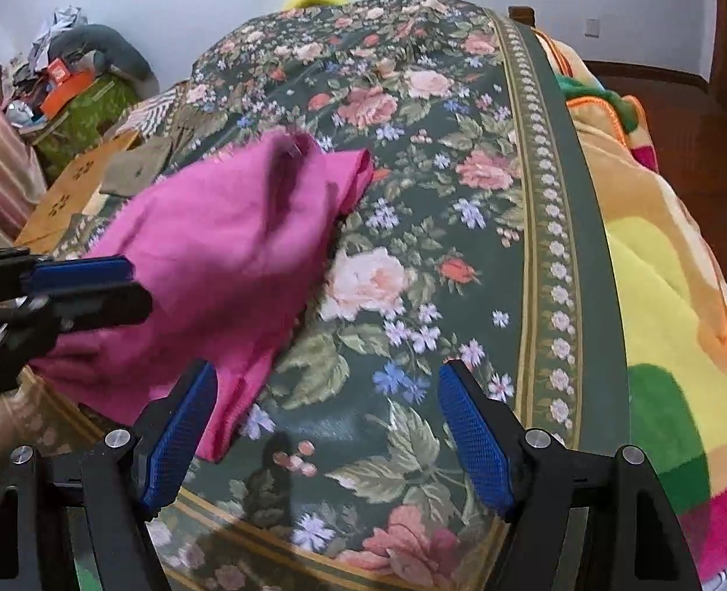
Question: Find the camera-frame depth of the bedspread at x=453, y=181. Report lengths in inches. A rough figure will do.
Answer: 10

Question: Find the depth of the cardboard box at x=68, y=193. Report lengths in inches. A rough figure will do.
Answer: 25

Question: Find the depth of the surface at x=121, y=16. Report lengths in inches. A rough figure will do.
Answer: 40

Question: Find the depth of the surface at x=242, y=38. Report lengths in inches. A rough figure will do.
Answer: 24

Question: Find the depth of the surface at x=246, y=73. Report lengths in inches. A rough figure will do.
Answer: 23

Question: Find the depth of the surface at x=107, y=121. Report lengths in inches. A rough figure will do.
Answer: 47

